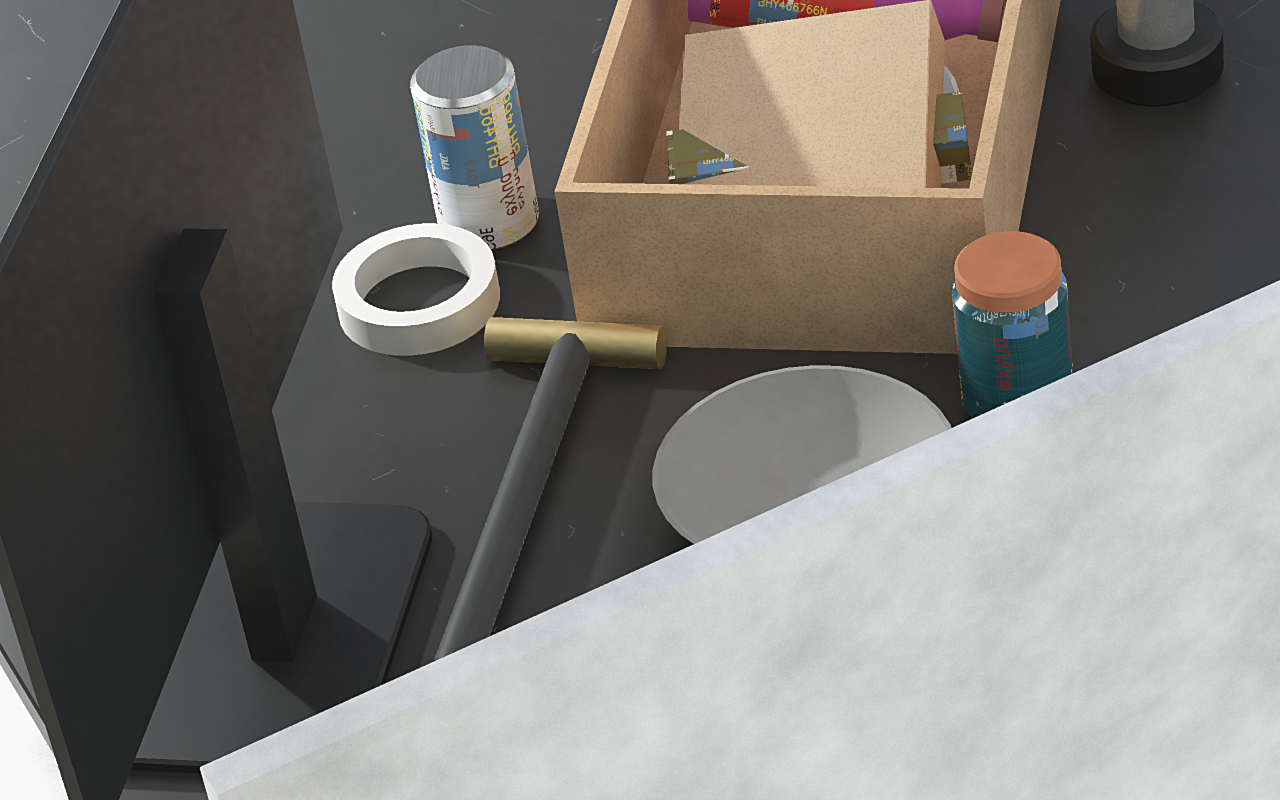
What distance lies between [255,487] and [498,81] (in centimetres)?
40.5

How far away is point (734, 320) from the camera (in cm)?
234.1

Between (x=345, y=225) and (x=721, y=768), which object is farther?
(x=345, y=225)

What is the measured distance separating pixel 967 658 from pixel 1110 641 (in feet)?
0.28

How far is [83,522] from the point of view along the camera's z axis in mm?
1917

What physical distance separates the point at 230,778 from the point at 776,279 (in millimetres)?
759

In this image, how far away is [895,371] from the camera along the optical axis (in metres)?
2.32

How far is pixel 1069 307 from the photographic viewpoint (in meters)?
2.35

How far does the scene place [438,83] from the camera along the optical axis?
2400mm

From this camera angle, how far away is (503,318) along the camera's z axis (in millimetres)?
2367

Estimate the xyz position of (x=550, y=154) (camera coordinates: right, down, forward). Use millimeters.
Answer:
(-60, -163, 2535)

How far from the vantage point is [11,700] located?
314.3 cm

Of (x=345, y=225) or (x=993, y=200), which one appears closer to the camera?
(x=993, y=200)

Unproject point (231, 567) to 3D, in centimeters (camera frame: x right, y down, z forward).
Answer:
(-22.9, 9.4, 213.1)

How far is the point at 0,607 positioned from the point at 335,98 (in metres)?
0.52

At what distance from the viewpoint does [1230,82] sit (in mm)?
2502

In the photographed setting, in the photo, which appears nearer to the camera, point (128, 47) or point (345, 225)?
point (128, 47)
